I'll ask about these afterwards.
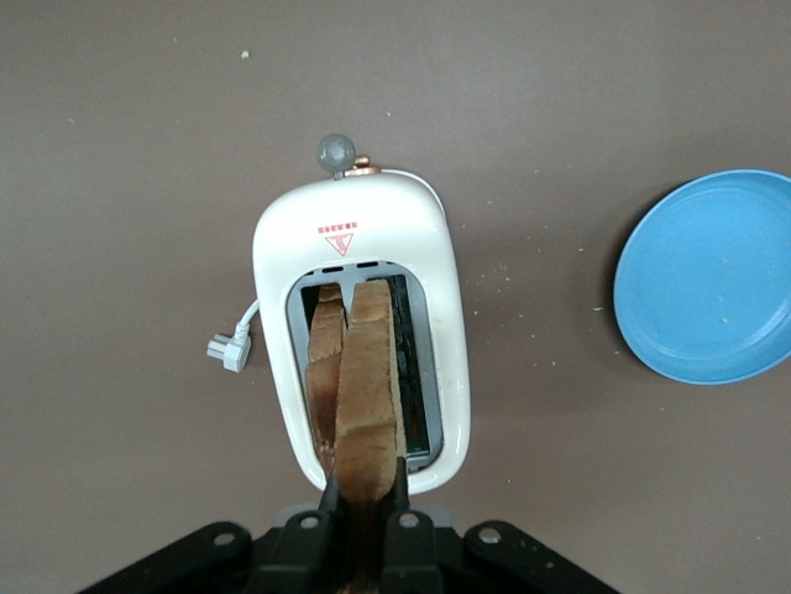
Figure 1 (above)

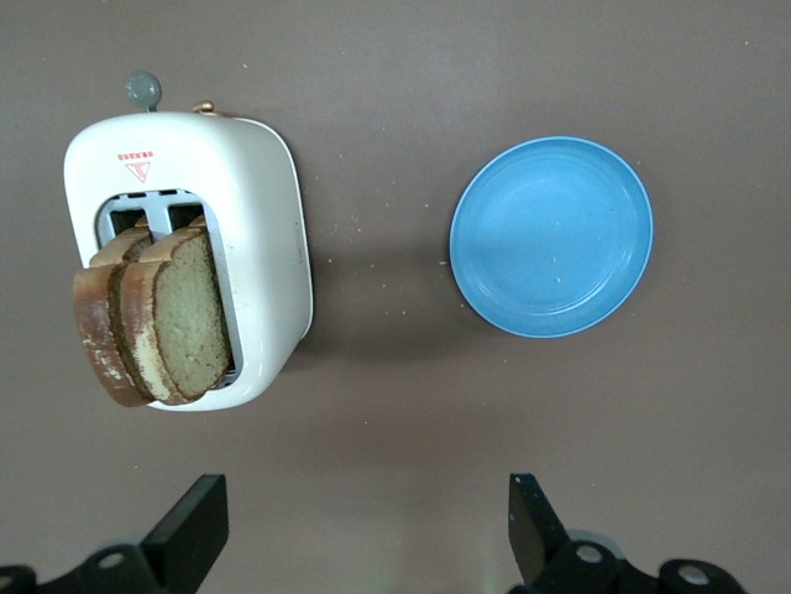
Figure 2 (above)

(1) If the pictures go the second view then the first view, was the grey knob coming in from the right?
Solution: No.
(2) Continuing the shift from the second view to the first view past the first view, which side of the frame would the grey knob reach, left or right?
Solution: Right.
